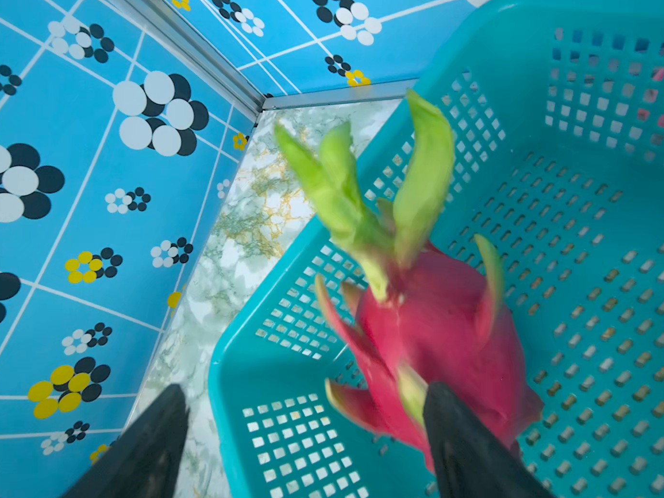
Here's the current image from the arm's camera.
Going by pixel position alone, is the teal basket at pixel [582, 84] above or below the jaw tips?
above
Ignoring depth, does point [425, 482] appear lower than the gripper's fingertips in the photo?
yes
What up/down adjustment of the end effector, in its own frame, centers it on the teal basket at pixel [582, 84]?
2.6 inches up
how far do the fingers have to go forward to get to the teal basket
6.5 inches
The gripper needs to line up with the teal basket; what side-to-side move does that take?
7.3 inches right
